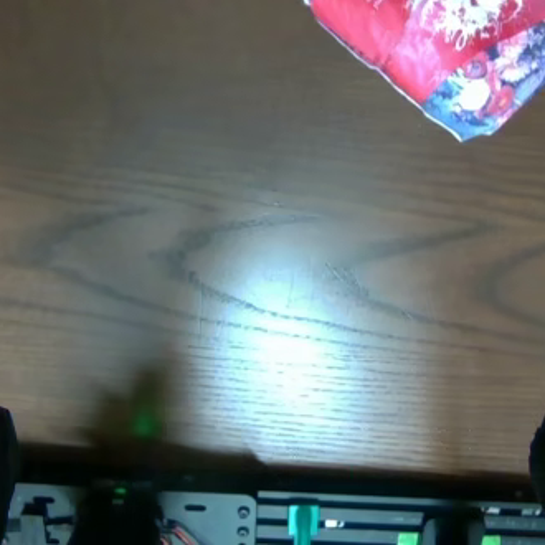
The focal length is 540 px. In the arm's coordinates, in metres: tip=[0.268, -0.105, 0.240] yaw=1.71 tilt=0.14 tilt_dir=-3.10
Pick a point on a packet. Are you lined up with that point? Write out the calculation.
Packet: at (450, 25)
Going straight down, the gripper lands at: (265, 175)
Gap right in the image: about 0.086 m
Gap up in the image: about 0.083 m
Image right, in the arm's axes = (cos(yaw), sin(yaw)) = (cos(1.71), sin(1.71)) = (-0.139, 0.990)
Image up, in the arm's axes = (-sin(yaw), cos(yaw)) = (-0.990, -0.139)
Move = gap right * image right + gap up * image up = 0.086 * (-0.139, 0.990) + 0.083 * (-0.990, -0.139) = (-0.094, 0.074) m
Target = tip + move = (0.268, -0.105) + (-0.094, 0.074) = (0.174, -0.031) m
Length of the move = sqrt((-0.094)^2 + 0.074^2) = 0.120 m
Lined up (within 0.02 m)? 0.120 >= 0.02, so no
